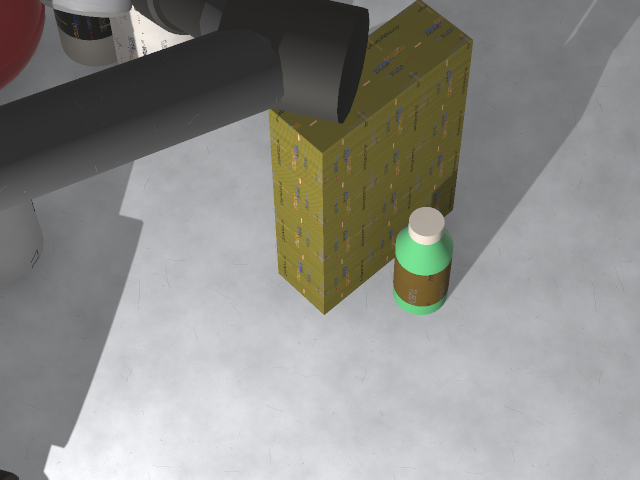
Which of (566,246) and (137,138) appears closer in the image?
(137,138)

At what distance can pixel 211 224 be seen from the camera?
4.491 feet

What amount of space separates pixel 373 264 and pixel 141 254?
0.215m

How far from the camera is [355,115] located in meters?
1.130

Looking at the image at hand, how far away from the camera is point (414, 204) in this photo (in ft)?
4.264

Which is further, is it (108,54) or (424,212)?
(108,54)

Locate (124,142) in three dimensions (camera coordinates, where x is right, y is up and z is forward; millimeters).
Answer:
(-106, 53, 794)

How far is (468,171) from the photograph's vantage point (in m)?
1.399

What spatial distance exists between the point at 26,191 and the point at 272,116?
0.389 meters

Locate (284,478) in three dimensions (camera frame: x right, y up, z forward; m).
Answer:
(-0.030, -0.200, 1.228)

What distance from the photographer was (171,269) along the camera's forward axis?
1342mm

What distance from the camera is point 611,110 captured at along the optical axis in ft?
4.718

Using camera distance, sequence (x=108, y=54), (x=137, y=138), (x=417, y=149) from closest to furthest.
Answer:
(x=137, y=138), (x=417, y=149), (x=108, y=54)

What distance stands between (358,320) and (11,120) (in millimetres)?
592

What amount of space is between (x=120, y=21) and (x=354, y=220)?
0.995ft

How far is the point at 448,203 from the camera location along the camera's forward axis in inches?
53.38

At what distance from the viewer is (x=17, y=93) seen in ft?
4.778
